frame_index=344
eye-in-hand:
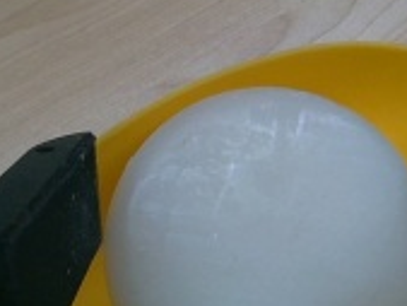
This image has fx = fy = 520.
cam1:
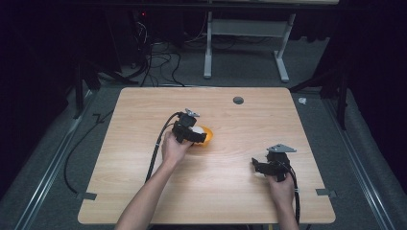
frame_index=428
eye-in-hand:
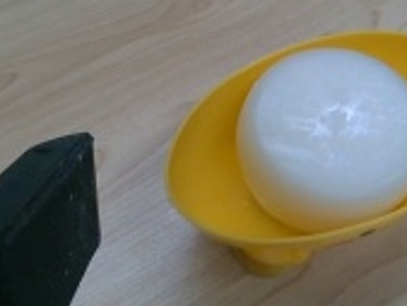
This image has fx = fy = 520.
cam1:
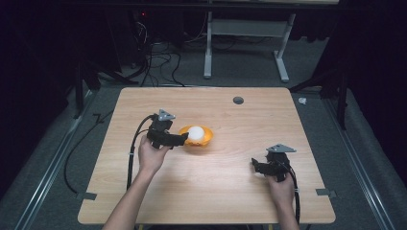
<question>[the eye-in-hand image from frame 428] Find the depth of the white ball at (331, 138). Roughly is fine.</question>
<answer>17 centimeters</answer>
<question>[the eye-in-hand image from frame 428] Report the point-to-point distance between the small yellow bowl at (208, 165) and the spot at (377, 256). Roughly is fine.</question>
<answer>8 centimeters</answer>
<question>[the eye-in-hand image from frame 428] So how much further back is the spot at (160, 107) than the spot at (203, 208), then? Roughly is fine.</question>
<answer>7 centimeters</answer>
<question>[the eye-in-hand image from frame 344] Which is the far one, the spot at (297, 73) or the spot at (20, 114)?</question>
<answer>the spot at (20, 114)</answer>
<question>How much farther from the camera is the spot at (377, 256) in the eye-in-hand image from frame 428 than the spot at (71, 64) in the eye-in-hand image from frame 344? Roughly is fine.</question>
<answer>3 centimeters</answer>
